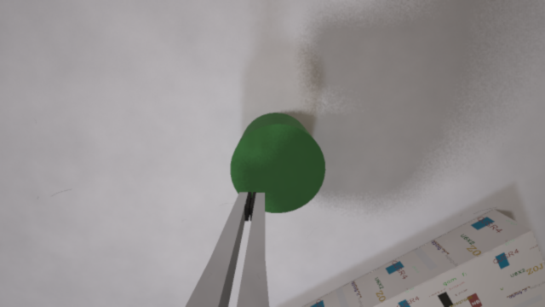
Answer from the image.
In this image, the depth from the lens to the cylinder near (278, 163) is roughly 136 millimetres.
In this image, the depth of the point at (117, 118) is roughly 181 millimetres.
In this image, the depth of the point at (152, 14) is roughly 159 millimetres.
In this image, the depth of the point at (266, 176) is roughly 138 millimetres.
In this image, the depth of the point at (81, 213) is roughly 206 millimetres.
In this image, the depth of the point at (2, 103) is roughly 176 millimetres.
